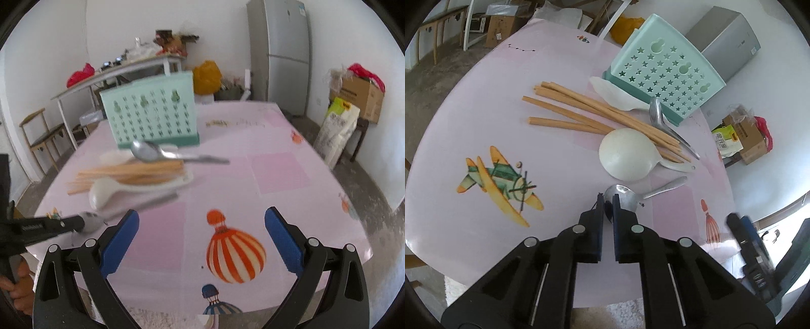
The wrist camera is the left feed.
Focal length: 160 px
the cluttered white side table at (122,71)/the fridge at (283,51) farther from lens:
The fridge
the surface at (185,183) camera range:
24 cm
point-to-point distance the fridge at (283,51)–the cluttered white side table at (122,71):
162 cm
